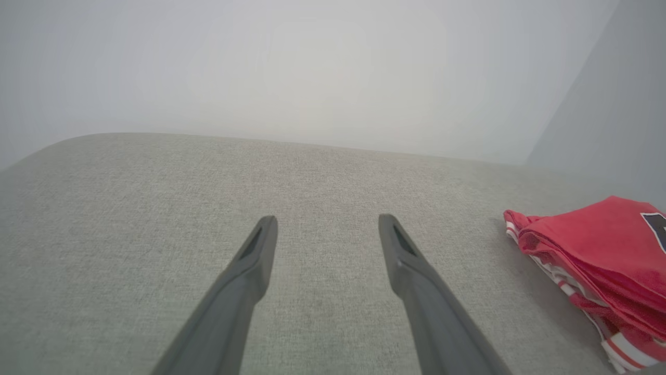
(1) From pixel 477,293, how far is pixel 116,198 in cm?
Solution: Approximately 34.1 cm.
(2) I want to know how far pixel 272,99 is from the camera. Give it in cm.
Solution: It's about 52.0 cm away.
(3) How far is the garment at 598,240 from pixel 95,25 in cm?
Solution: Just about 74.9 cm.
